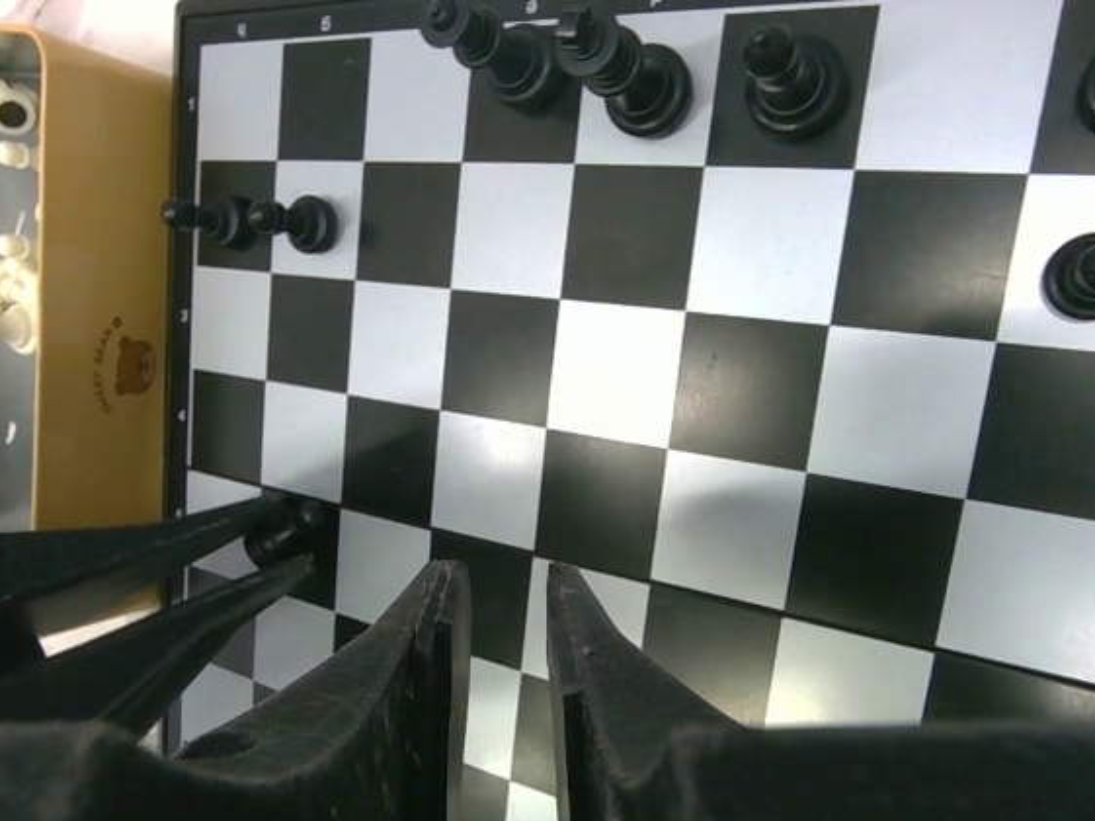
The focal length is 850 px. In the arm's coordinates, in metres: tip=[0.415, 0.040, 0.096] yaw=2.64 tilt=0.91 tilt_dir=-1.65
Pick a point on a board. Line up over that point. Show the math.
Board: pixel (684, 361)
Spot straight below the gripper: (638, 535)
Offset right in the image ≈ 0.012 m
Offset up in the image ≈ 0.040 m
Image right, in the arm's axes = (cos(yaw), sin(yaw)) = (cos(2.64), sin(2.64)) = (-0.877, 0.481)
Image up, in the arm's axes = (-sin(yaw), cos(yaw)) = (-0.481, -0.877)
Move = offset right · image right + offset up · image up = 0.012 · (-0.877, 0.481) + 0.040 · (-0.481, -0.877) = (-0.030, -0.029) m
Goal = tip + move = (0.415, 0.040) + (-0.030, -0.029) = (0.385, 0.011) m
Distance to move = √((-0.030)² + (-0.029)²) = 0.042 m
Already lined up (within 0.02 m)? 0.042 ≥ 0.02, so no
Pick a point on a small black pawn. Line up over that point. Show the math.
Small black pawn: pixel (797, 88)
Spot straight below the gripper: (638, 535)
Offset right in the image ≈ 0.041 m
Offset up in the image ≈ 0.090 m
Image right, in the arm's axes = (cos(yaw), sin(yaw)) = (cos(2.64), sin(2.64)) = (-0.877, 0.481)
Image up, in the arm's axes = (-sin(yaw), cos(yaw)) = (-0.481, -0.877)
Move = offset right · image right + offset up · image up = 0.041 · (-0.877, 0.481) + 0.090 · (-0.481, -0.877) = (-0.079, -0.059) m
Goal = tip + move = (0.415, 0.040) + (-0.079, -0.059) = (0.336, -0.019) m
Distance to move = √((-0.079)² + (-0.059)²) = 0.099 m
Already lined up (within 0.02 m)? 0.099 ≥ 0.02, so no
